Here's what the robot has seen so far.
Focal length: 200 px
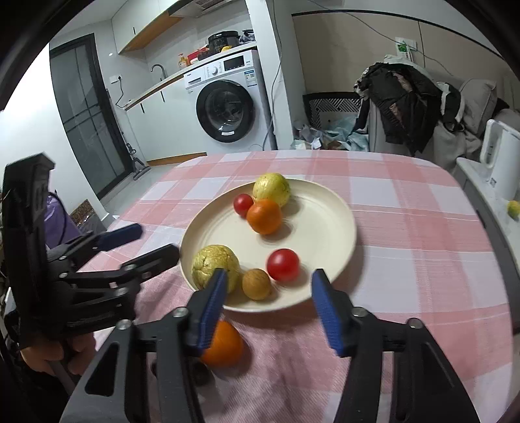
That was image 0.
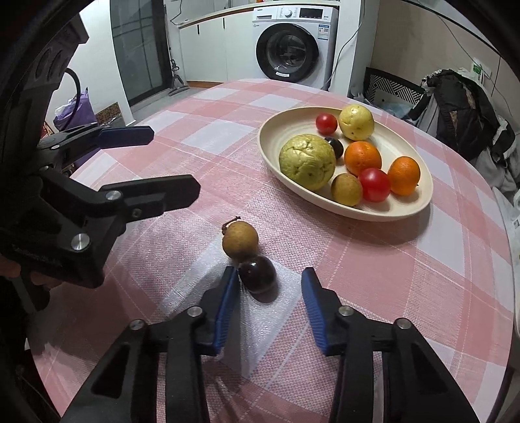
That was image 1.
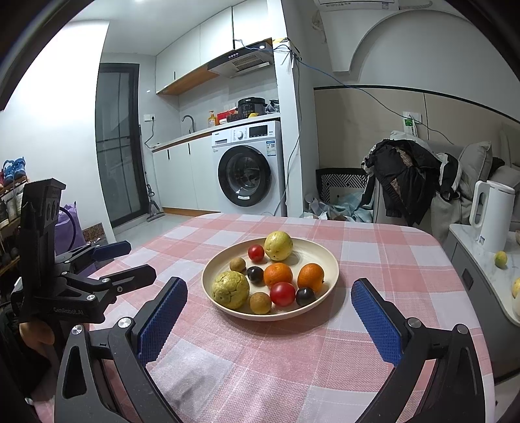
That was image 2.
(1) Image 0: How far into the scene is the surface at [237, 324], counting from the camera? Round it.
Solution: 0.16 m
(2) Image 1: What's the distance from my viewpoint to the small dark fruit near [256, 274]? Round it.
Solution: 0.11 m
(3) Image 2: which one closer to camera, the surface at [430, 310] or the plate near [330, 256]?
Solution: the surface at [430, 310]
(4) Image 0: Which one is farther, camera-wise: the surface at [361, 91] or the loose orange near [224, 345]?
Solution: the surface at [361, 91]
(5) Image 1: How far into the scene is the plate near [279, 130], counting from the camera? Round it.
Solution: 0.22 m
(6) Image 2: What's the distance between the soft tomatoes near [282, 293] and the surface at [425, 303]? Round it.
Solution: 0.19 m
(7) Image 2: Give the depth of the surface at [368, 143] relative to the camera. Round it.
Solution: 1.47 m
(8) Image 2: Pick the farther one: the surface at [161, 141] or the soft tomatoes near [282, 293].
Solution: the surface at [161, 141]
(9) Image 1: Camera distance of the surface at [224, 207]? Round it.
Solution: 0.16 m
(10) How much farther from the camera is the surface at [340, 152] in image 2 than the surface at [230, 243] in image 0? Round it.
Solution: 1.38 m
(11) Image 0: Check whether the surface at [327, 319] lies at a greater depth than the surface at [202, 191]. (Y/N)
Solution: N
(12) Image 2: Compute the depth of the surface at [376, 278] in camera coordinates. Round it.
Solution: 0.26 m
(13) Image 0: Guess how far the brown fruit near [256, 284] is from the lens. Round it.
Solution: 0.16 m
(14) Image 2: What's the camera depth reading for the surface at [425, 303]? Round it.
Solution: 0.19 m
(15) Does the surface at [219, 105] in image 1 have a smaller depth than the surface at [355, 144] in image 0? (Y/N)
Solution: Y
